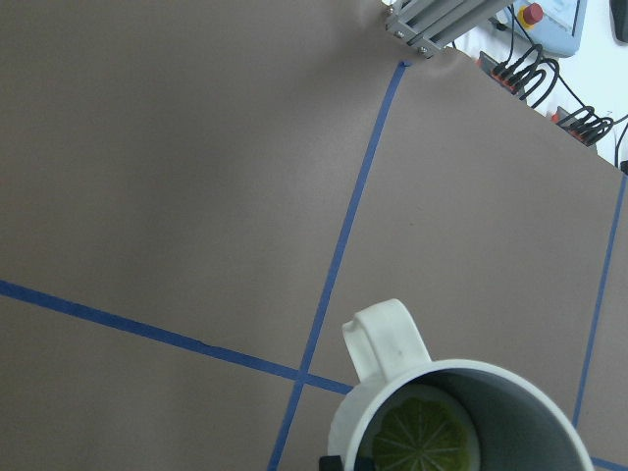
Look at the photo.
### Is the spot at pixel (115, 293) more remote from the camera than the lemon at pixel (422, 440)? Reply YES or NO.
YES.

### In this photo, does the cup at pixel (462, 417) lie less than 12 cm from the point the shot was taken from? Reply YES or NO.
NO.

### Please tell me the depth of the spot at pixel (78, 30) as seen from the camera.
About 36.8 cm from the camera.

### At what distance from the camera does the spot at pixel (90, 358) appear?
The spot at pixel (90, 358) sits about 35.9 cm away.

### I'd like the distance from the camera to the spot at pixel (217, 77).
Its depth is about 41.4 cm.

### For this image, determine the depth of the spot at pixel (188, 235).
The depth is 39.6 cm.

